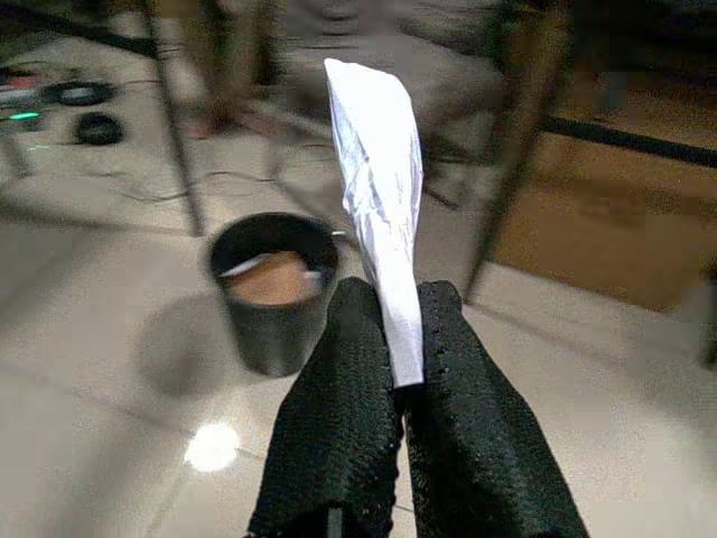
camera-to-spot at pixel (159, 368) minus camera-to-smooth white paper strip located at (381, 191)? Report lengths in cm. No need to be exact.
84 cm
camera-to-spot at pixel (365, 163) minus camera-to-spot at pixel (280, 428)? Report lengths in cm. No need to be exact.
4 cm
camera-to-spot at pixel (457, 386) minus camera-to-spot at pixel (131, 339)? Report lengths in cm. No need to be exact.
-91 cm
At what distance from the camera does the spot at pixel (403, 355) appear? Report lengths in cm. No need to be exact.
7 cm
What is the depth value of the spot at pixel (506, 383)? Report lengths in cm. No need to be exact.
7 cm
